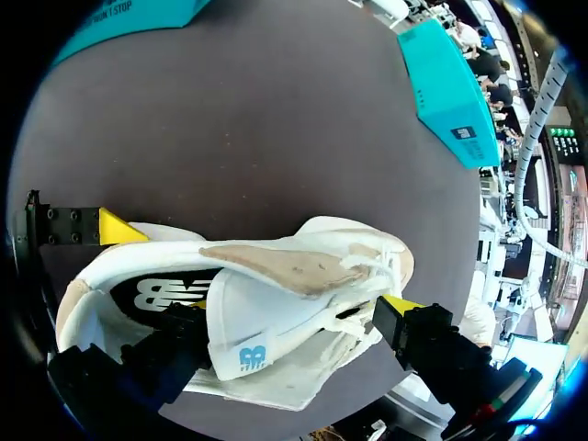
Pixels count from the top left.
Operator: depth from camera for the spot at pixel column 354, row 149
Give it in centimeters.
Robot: 21.2 centimeters
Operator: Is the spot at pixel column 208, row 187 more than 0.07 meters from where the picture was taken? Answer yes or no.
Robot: yes
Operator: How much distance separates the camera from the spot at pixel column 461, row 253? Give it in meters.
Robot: 0.453 meters
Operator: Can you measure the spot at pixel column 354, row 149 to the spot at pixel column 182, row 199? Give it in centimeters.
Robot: 18.9 centimeters
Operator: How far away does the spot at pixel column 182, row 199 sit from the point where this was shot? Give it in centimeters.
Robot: 13.1 centimeters
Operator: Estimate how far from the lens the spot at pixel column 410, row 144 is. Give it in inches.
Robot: 10.8 inches
